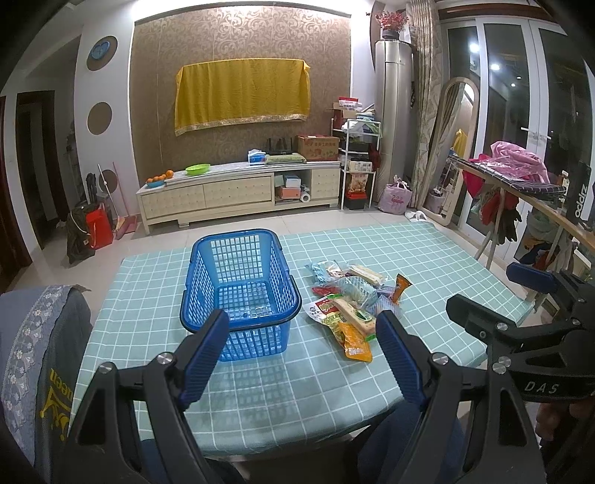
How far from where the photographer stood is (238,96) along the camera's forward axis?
144.6 centimetres

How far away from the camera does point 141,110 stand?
1261 millimetres

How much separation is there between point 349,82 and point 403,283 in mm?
2033

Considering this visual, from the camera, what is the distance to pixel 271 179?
5.407 ft

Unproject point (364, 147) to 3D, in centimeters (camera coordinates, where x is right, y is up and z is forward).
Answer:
(51.5, 82.7, 168.2)

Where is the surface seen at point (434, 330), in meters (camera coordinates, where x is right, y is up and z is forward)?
(0.268, -0.162, 0.384)

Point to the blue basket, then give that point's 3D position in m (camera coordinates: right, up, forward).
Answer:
(242,283), at (-0.135, -0.078, 0.507)

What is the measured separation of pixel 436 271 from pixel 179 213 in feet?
5.42

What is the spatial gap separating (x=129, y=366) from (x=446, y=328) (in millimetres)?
619

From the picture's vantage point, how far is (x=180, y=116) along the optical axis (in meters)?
1.37

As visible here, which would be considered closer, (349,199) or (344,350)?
(344,350)

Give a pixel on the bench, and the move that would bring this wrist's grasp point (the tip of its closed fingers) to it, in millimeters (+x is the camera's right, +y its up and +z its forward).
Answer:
(428, 253), offset (382, 21, 486)

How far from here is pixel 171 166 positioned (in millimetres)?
1623

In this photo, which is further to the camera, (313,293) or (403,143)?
(403,143)

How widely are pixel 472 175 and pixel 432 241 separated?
41.4cm

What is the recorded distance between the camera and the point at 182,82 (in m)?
1.22

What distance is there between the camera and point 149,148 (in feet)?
4.80

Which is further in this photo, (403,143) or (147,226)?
(403,143)

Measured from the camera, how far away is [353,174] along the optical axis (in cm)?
177.9
